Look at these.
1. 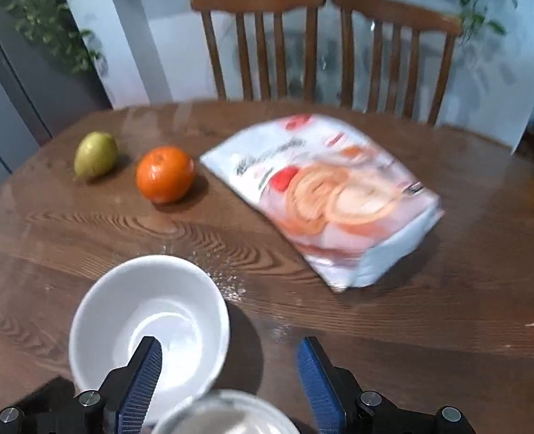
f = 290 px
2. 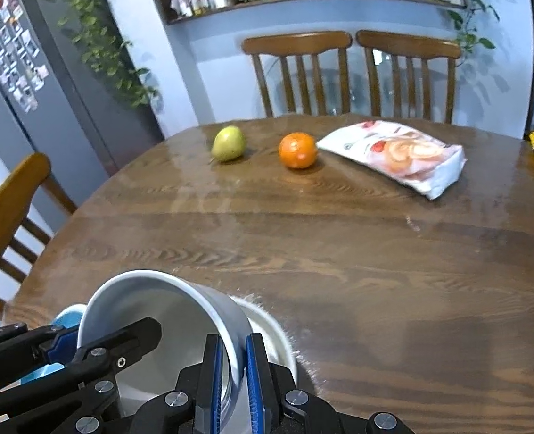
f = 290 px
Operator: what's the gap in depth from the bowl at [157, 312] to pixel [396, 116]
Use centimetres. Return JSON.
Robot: {"value_cm": 97.2}
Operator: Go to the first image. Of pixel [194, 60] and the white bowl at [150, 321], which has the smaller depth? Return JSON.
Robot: {"value": "white bowl at [150, 321]"}
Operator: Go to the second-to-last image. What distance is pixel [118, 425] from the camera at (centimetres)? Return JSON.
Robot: {"value_cm": 5.6}
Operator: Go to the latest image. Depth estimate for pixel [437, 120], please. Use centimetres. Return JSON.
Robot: {"value_cm": 118.0}
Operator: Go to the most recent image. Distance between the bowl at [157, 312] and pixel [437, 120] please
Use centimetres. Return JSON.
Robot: {"value_cm": 146.5}
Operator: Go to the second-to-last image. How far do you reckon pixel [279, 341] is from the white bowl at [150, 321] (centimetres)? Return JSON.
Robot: {"value_cm": 10.3}
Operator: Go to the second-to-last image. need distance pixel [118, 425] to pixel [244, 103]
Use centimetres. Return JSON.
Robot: {"value_cm": 43.6}
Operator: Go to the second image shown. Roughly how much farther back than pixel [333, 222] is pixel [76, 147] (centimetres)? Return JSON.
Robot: {"value_cm": 71.6}
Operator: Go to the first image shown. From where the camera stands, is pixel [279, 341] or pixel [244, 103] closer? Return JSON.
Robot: {"value": "pixel [279, 341]"}
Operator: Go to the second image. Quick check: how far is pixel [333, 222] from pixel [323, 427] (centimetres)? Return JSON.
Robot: {"value_cm": 30.8}
